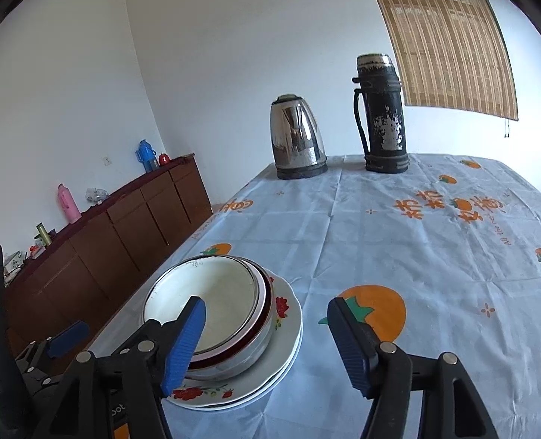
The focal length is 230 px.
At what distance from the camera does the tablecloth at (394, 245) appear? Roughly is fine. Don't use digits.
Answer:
Three hundred seven millimetres
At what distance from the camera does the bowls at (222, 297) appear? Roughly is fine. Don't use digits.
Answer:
Two hundred one millimetres
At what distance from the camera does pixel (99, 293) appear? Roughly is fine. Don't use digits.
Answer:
One thousand three hundred eighty-nine millimetres
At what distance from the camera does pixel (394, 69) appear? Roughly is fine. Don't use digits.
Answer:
Four hundred forty-four millimetres
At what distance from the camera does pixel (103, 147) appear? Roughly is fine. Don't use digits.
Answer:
One thousand eight hundred nine millimetres
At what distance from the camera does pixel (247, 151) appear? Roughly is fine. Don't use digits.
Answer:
Two thousand one hundred eighty-three millimetres
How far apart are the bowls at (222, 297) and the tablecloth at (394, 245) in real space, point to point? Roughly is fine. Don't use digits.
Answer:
Two hundred fifty-six millimetres
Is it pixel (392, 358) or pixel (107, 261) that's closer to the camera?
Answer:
Pixel (392, 358)
